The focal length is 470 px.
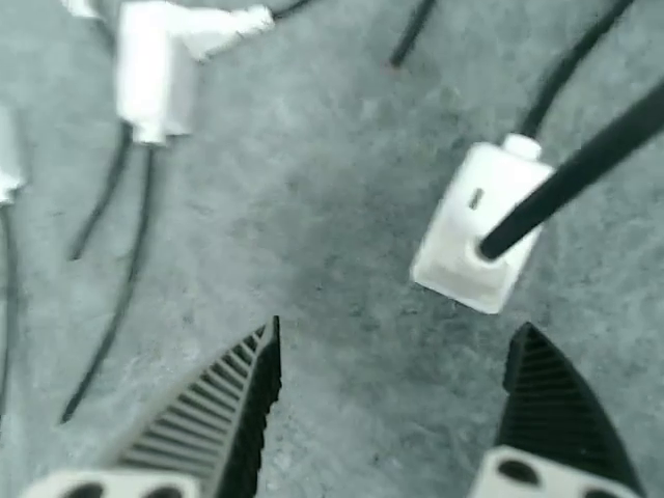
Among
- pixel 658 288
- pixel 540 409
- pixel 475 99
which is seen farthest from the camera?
pixel 475 99

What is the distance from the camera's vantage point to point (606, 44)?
0.506ft

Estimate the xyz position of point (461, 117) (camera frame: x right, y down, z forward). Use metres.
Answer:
(0.047, -0.048, 0.168)

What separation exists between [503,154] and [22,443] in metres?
0.250

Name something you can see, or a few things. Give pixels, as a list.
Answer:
- black cable (581,167)

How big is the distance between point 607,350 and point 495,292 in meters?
0.039

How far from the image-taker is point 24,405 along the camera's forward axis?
226mm

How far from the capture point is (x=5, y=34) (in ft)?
0.826

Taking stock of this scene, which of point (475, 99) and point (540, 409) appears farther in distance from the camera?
point (475, 99)

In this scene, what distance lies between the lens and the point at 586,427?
0.086 m

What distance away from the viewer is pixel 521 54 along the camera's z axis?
0.162m

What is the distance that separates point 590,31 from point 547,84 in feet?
0.069

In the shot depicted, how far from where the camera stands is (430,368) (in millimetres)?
167

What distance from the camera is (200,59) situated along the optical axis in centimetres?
20.6

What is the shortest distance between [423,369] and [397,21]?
0.129 metres

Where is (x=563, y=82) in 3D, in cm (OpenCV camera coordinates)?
(7.9, -5.7, 15.8)

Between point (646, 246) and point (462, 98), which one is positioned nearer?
point (646, 246)

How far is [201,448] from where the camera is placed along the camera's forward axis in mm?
84
